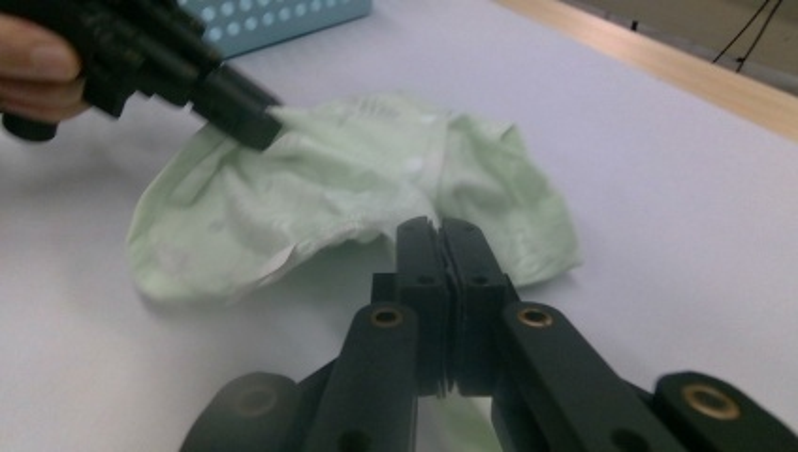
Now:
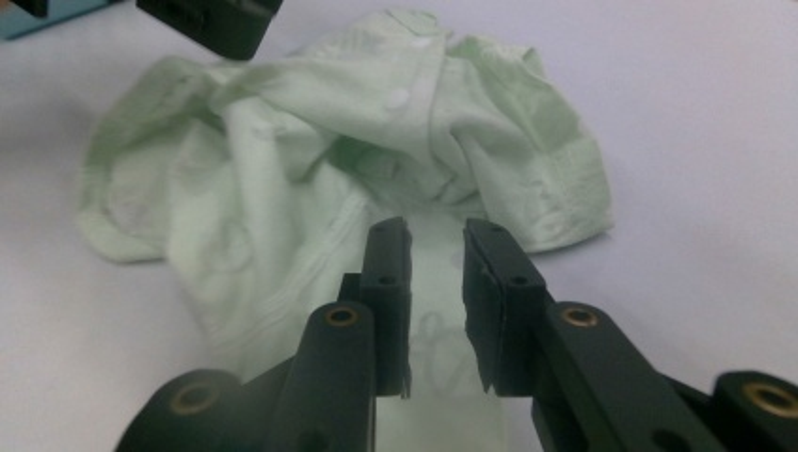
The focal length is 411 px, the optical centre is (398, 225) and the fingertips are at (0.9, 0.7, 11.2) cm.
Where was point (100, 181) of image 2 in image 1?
[150, 233]
